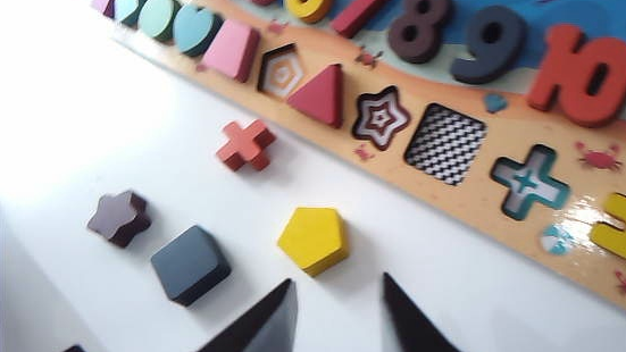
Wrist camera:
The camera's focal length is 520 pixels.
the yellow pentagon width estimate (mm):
31
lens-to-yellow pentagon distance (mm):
251
